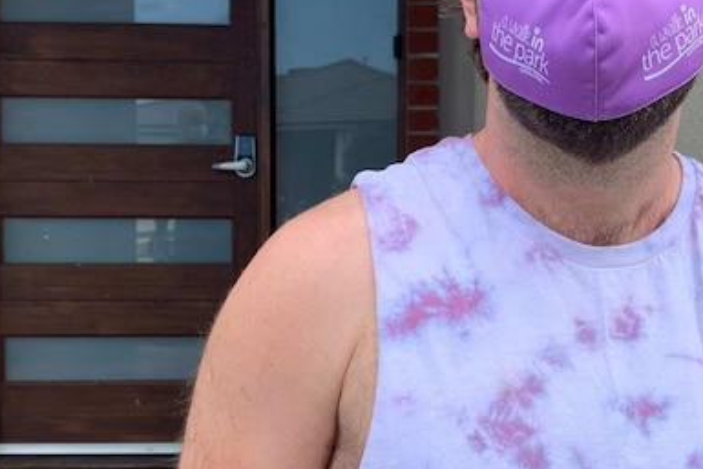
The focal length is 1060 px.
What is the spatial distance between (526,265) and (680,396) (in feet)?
0.62

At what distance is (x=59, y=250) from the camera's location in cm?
422

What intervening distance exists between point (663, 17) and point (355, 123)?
3.21m

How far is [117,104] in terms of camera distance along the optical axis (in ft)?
13.6

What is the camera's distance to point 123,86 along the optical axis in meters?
4.13

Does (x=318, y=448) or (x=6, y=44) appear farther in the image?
(x=6, y=44)

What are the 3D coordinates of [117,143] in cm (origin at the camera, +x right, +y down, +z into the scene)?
(-89, -36, 416)

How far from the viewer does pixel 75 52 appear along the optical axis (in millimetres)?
4121

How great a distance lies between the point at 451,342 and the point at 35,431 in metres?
3.59

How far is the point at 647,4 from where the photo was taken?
0.93 meters

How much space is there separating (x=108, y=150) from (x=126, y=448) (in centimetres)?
116

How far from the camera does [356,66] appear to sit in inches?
162

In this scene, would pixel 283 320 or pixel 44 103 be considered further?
pixel 44 103

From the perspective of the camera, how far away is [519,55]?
0.96 metres

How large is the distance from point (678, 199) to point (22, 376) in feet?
11.9

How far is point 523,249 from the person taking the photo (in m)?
1.00

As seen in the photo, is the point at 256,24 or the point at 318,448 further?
the point at 256,24

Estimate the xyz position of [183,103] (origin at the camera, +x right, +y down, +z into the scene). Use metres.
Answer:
(-0.64, -0.51, 4.13)

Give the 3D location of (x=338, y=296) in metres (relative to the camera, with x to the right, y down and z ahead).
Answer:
(-0.01, 0.06, 0.98)

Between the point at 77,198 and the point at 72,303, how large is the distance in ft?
1.35

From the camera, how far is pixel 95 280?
4.21m
